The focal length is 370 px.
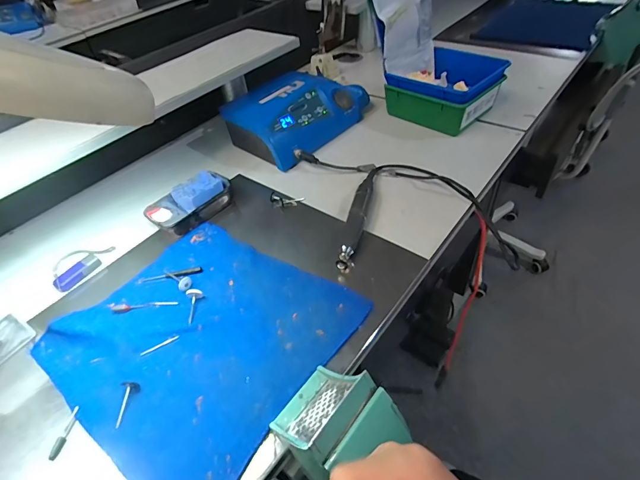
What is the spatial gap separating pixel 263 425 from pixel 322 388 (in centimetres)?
6.4

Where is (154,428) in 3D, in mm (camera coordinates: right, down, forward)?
(-159, 180, 358)

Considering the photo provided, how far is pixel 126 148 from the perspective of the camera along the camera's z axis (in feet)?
2.362

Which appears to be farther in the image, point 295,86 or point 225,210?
point 295,86

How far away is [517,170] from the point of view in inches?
34.96

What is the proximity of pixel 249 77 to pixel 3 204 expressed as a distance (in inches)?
26.73

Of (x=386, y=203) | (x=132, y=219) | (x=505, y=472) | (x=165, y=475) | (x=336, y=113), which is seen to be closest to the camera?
(x=165, y=475)

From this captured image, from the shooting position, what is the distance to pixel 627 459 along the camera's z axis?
44.93 inches

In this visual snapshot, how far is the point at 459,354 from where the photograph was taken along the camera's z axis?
4.022ft

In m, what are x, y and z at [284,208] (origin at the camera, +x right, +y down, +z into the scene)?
(-0.056, -0.049, 0.580)

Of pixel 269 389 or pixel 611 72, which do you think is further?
pixel 611 72

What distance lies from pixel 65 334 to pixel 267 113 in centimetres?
44.0

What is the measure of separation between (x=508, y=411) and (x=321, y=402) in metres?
1.129

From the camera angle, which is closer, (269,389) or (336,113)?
(269,389)

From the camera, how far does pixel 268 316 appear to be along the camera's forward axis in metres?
0.436

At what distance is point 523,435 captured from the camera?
3.872 ft

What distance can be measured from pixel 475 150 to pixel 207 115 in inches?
21.38

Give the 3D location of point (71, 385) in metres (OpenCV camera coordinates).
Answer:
(-0.262, 0.154, 0.393)

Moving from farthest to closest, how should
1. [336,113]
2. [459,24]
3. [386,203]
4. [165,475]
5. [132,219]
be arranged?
[459,24], [336,113], [132,219], [386,203], [165,475]

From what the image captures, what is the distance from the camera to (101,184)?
2.299ft

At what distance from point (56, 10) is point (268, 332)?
2127 millimetres

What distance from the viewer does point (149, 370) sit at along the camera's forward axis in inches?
15.64

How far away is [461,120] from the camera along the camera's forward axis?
2.140 ft
